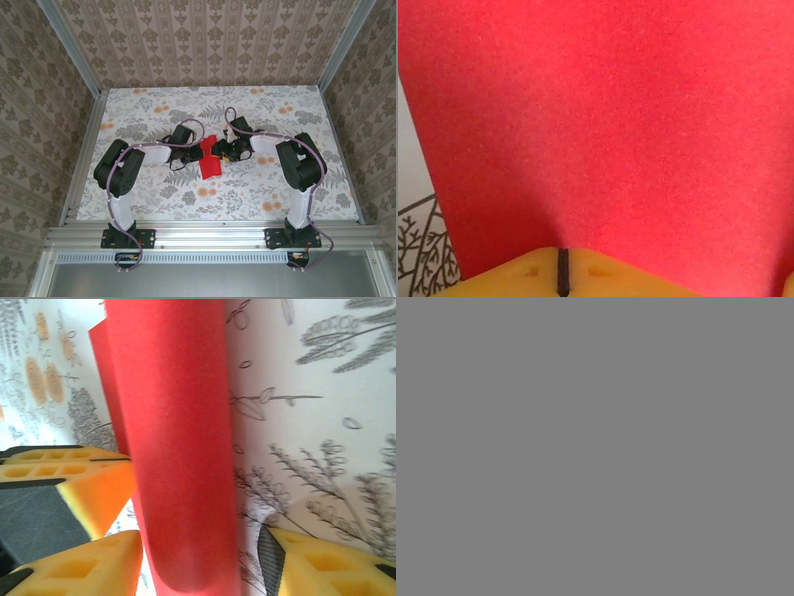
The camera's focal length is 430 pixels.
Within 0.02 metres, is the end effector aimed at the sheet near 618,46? No.
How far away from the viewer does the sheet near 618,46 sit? Roughly 0.090 metres.
